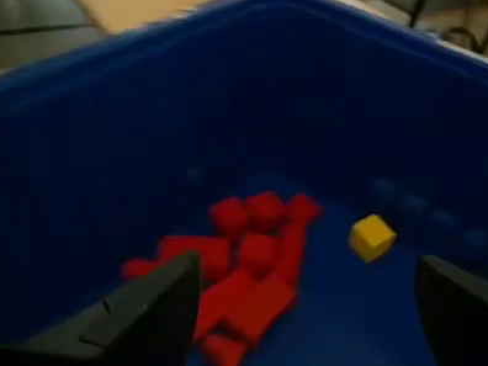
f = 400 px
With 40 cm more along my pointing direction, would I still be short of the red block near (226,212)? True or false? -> false
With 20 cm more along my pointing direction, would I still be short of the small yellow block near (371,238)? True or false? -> true
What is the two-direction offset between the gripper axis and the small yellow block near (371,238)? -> The gripper should go 8.8 cm to the right and 11.4 cm down.
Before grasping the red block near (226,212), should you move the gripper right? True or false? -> false
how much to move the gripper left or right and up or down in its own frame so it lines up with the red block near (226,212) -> Aligning the claw with the red block near (226,212) in the end effector's frame takes 5.4 cm to the left and 9.3 cm down.
